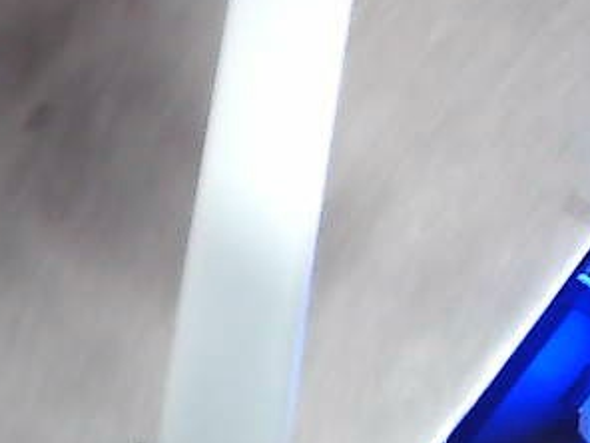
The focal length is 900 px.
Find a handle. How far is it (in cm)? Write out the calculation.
Location: (262, 188)
Endpoints: (181, 297), (305, 314)
Apparent size = √((305 - 181)² + (314 - 297)²) = 125 px
Real size ≈ 1.6 cm
Depth = focal length · real size / apparent size = 900 · 1.6 / 125 = 11.5 cm
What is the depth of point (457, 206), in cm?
25.6
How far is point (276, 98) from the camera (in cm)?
11.7
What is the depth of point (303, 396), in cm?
26.5
